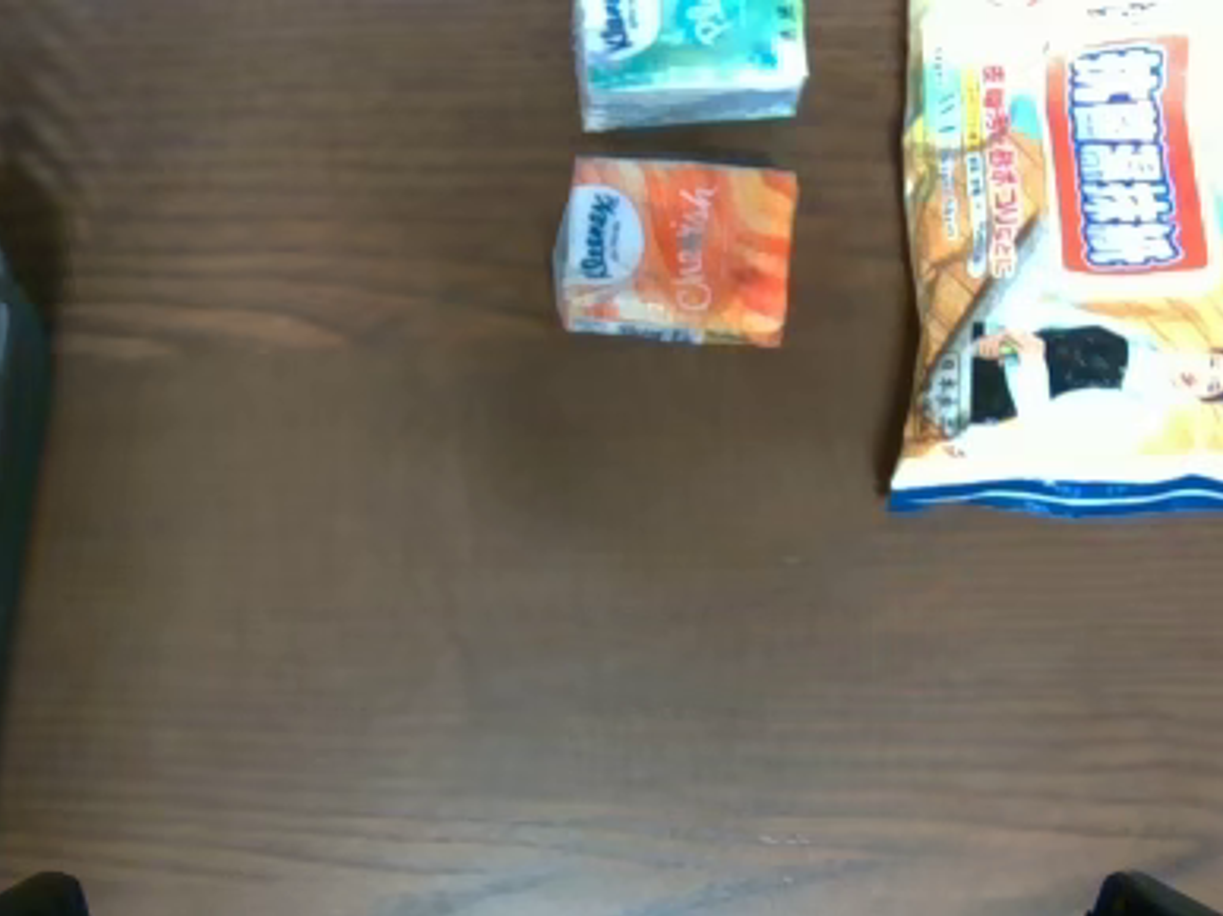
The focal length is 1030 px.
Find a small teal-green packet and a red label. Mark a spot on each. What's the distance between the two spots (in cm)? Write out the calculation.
Small teal-green packet: pixel (684, 61), depth ≈ 33.3 cm
Red label: pixel (1132, 235), depth ≈ 31.0 cm
Gap across the image ≈ 14.9 cm
Depth gap = 33.3 − 31.0 = 2.3 cm
Distance = √(gap across the image² + depth gap²) = √(14.9² + 2.3²) = 15.1 cm
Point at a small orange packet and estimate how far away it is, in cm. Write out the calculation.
Pixel: (677, 225)
Edge pixels: (558, 242), (788, 260)
Size in the image = √((788 − 558)² + (260 − 242)²) = 231 px
True size ≈ 7.3 cm
Distance = focal length × true size ÷ size in the image = 1030 × 7.3 ÷ 231 = 32.5 cm
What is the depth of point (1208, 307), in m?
0.30
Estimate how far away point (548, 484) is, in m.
0.35
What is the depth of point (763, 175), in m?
0.33
